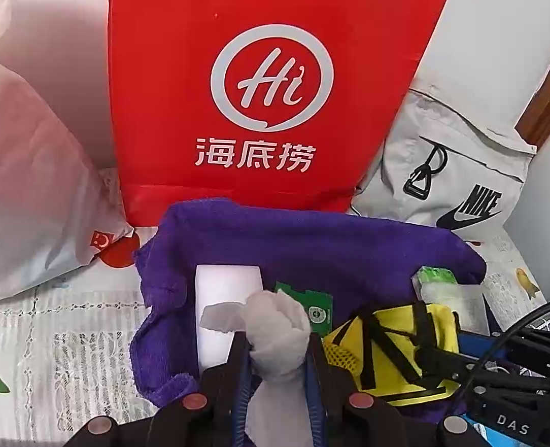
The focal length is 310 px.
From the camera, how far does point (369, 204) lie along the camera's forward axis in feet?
1.151

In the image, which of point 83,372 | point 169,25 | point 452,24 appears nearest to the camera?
point 169,25

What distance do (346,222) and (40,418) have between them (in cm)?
32.6

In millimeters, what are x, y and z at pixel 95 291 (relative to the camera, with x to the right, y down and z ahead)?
(-152, 54, 227)

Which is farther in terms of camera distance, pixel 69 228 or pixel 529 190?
pixel 529 190

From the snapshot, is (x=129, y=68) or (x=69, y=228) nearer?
(x=129, y=68)

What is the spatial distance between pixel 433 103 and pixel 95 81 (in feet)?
1.171

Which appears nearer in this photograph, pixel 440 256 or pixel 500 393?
pixel 500 393

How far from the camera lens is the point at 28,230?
164 millimetres

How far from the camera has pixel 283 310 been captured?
11.4cm

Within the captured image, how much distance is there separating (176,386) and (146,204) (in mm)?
169

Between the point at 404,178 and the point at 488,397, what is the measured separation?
0.246m

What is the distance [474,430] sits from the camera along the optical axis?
0.179 ft

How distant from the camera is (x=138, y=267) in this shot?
24.9 centimetres

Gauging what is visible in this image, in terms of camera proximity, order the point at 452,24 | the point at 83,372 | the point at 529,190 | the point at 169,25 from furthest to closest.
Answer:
1. the point at 529,190
2. the point at 452,24
3. the point at 83,372
4. the point at 169,25

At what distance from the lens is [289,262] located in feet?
0.955

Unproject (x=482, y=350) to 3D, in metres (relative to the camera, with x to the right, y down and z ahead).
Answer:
(0.159, 0.091, 0.183)

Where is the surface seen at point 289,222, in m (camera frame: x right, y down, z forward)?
(0.014, -0.001, 0.292)

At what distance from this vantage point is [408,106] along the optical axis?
28.9 cm

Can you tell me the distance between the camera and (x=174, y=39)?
0.539ft

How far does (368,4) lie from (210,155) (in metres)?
0.165

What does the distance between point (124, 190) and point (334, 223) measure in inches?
7.94

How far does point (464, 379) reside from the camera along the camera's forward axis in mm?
152
